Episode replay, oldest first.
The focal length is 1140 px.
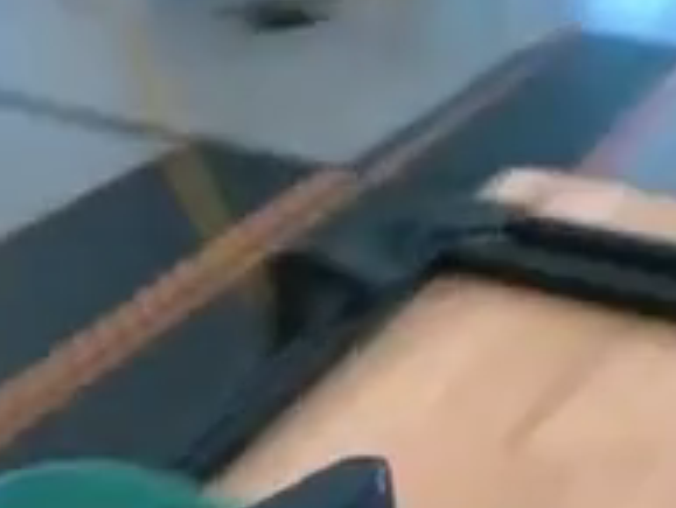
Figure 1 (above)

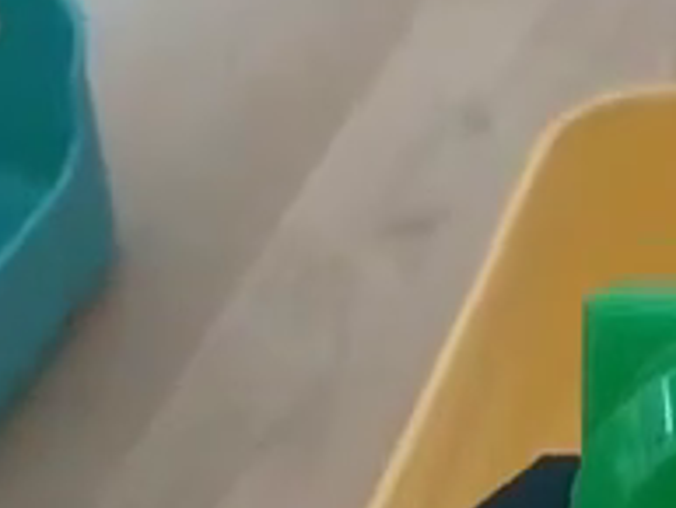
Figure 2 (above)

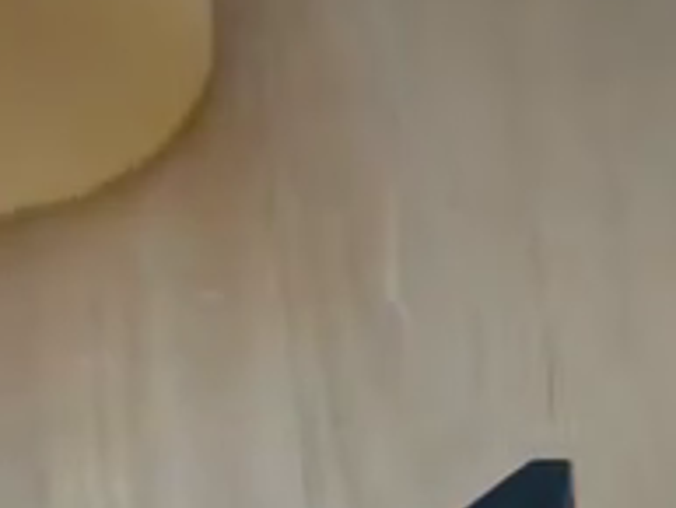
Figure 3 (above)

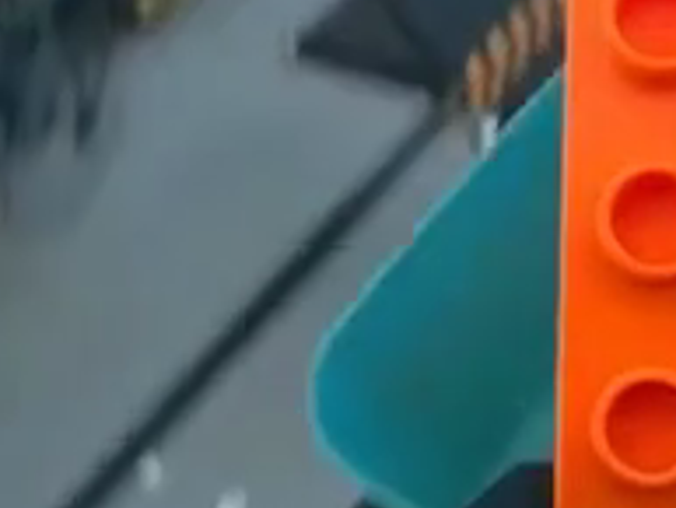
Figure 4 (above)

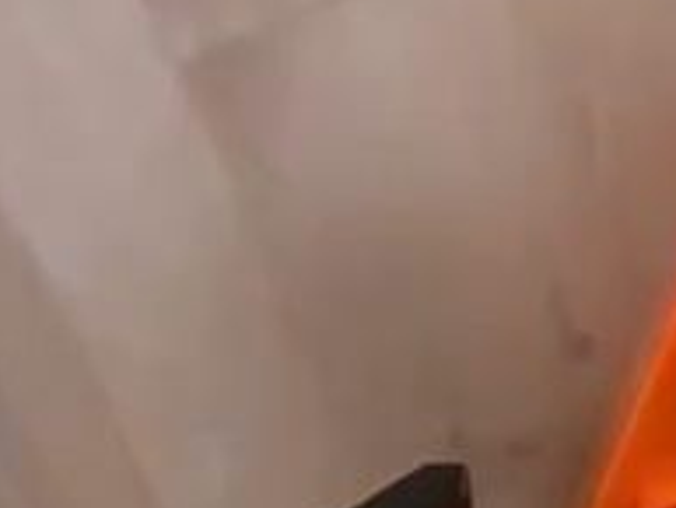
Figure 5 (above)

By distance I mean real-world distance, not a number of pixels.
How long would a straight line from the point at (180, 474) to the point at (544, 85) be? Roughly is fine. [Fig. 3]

0.1 m.

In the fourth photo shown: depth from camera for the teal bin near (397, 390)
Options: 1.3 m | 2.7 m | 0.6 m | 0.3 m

0.3 m

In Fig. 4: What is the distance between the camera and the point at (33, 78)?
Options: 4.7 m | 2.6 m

2.6 m

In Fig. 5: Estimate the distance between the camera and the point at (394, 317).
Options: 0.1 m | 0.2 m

0.1 m

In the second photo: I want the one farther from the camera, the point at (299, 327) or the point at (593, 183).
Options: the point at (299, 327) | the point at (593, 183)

the point at (299, 327)

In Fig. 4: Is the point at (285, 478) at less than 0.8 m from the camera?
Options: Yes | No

No

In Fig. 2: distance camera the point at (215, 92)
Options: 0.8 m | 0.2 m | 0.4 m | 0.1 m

0.4 m

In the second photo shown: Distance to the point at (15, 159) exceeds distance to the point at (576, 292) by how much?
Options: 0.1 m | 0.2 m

0.1 m

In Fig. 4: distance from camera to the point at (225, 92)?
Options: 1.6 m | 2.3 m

2.3 m

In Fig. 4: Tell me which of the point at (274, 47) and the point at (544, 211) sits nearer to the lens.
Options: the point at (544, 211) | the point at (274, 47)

the point at (544, 211)

